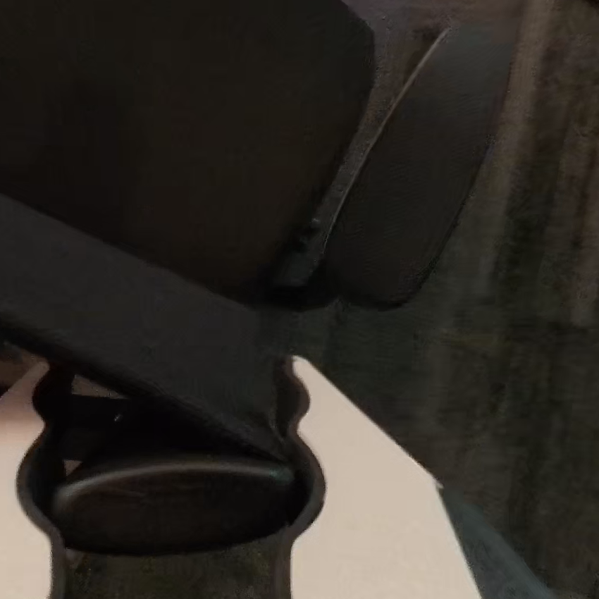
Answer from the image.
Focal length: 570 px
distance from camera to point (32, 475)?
The depth is 86 mm.
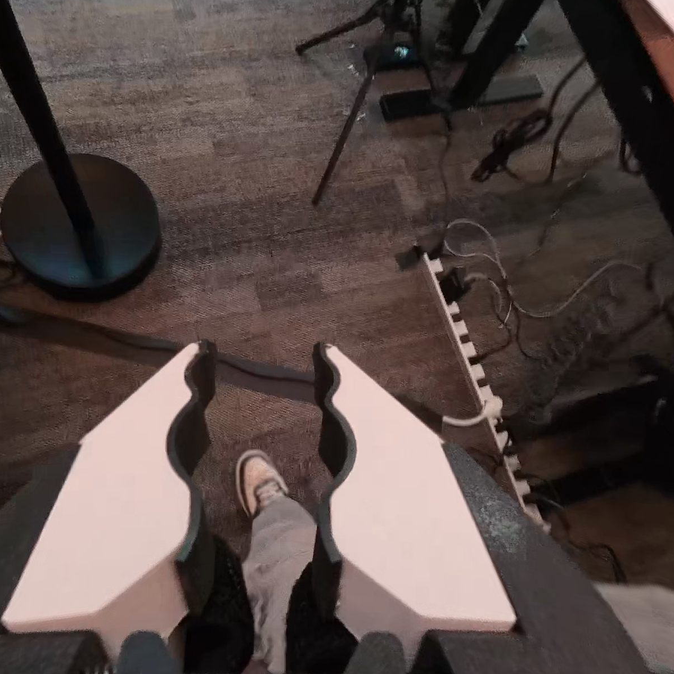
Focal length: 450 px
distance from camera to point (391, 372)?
The depth is 1258 mm.
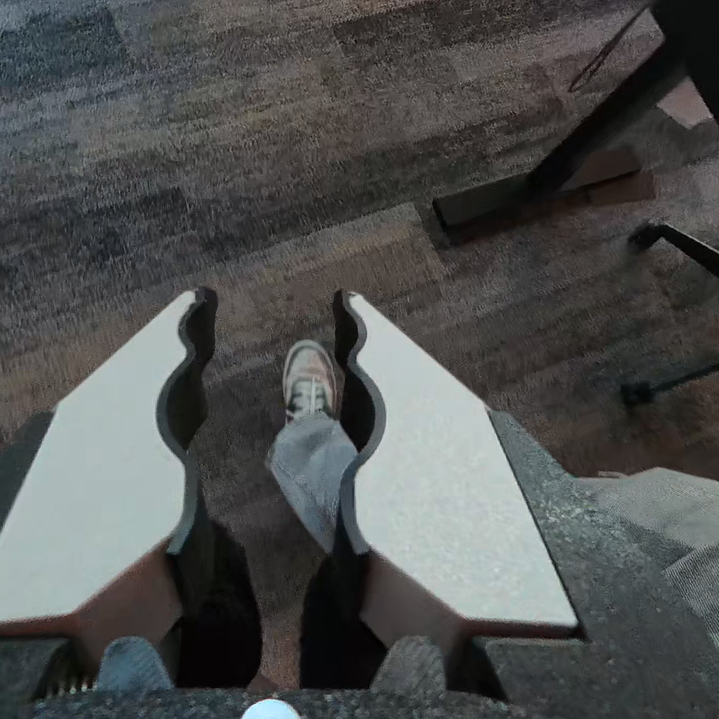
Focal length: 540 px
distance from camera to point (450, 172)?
The depth is 1370 mm.
